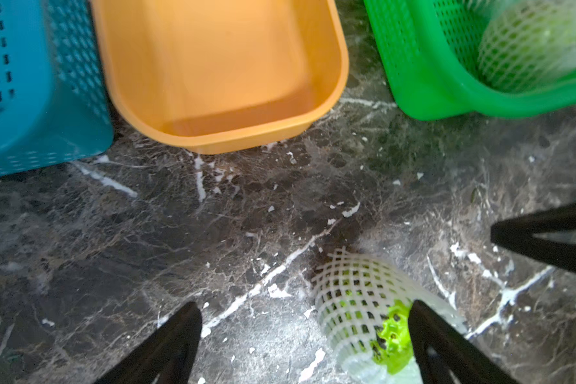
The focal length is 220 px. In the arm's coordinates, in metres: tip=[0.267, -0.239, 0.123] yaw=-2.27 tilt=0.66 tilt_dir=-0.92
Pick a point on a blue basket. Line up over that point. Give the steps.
Blue basket: at (54, 126)
Spot straight below the gripper: (282, 269)
Error right in the picture ≈ -0.130 m
Error up in the picture ≈ 0.084 m
Picture right, in the arm's axes = (cos(yaw), sin(yaw)) = (cos(-2.27), sin(-2.27)) = (-0.644, -0.765)
Picture up, in the arm's axes = (-sin(yaw), cos(yaw)) = (0.765, -0.644)
Move = error right × picture right + error up × picture up = -0.130 × (-0.644, -0.765) + 0.084 × (0.765, -0.644) = (0.148, 0.045) m
Target = tip + move = (0.267, -0.239) + (0.148, 0.045) = (0.415, -0.194) m
Distance to move = √(0.148² + 0.045²) = 0.155 m
Lined up already (within 0.02 m)? 0.155 ≥ 0.02, so no
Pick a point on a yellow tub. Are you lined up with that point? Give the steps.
Yellow tub: at (225, 75)
Spot straight below the gripper: (282, 269)
Error right in the picture ≈ -0.060 m
Error up in the picture ≈ 0.172 m
Picture right, in the arm's axes = (cos(yaw), sin(yaw)) = (cos(-2.27), sin(-2.27)) = (-0.644, -0.765)
Picture up, in the arm's axes = (-sin(yaw), cos(yaw)) = (0.765, -0.644)
Move = error right × picture right + error up × picture up = -0.060 × (-0.644, -0.765) + 0.172 × (0.765, -0.644) = (0.170, -0.065) m
Target = tip + move = (0.267, -0.239) + (0.170, -0.065) = (0.437, -0.304) m
Distance to move = √(0.170² + (-0.065)²) = 0.182 m
Lined up (within 0.02 m)? 0.182 ≥ 0.02, so no
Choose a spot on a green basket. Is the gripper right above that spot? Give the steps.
Green basket: at (428, 33)
Spot straight below the gripper: (282, 269)
Error right in the picture ≈ 0.082 m
Error up in the picture ≈ 0.148 m
Picture right, in the arm's axes = (cos(yaw), sin(yaw)) = (cos(-2.27), sin(-2.27)) = (-0.644, -0.765)
Picture up, in the arm's axes = (-sin(yaw), cos(yaw)) = (0.765, -0.644)
Move = error right × picture right + error up × picture up = 0.082 × (-0.644, -0.765) + 0.148 × (0.765, -0.644) = (0.060, -0.158) m
Target = tip + move = (0.267, -0.239) + (0.060, -0.158) = (0.327, -0.397) m
Distance to move = √(0.060² + (-0.158)²) = 0.169 m
Lined up (within 0.02 m)? 0.169 ≥ 0.02, so no
